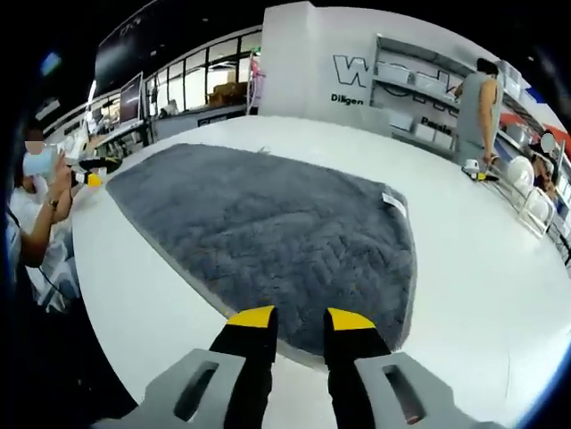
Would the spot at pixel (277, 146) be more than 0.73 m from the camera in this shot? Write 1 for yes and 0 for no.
0
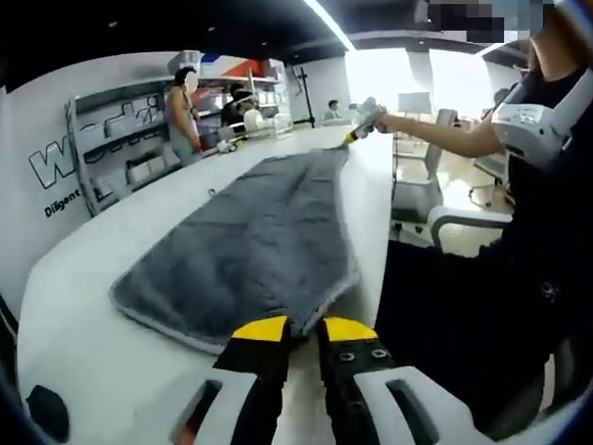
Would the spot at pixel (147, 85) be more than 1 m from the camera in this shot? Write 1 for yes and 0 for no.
1
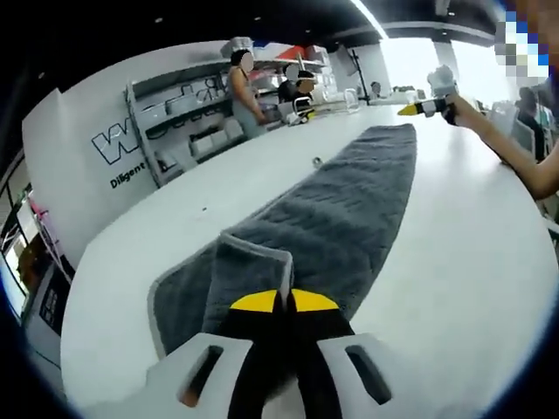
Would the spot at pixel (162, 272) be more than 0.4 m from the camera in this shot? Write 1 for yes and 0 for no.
0
